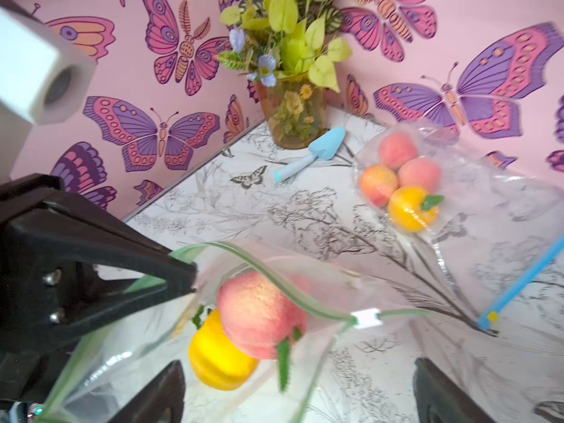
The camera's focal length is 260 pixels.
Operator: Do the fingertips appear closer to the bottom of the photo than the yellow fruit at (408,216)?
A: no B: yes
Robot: B: yes
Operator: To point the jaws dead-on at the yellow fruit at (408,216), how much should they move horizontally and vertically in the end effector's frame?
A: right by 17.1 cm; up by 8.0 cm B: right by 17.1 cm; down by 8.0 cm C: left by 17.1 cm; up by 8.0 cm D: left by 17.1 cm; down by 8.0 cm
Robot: B: right by 17.1 cm; down by 8.0 cm
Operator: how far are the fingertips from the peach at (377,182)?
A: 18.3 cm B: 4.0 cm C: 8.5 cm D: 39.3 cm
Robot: D: 39.3 cm
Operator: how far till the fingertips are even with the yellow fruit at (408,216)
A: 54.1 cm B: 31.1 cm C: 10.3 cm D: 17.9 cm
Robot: B: 31.1 cm
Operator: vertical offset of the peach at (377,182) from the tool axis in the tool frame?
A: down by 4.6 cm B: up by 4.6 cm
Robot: A: down by 4.6 cm
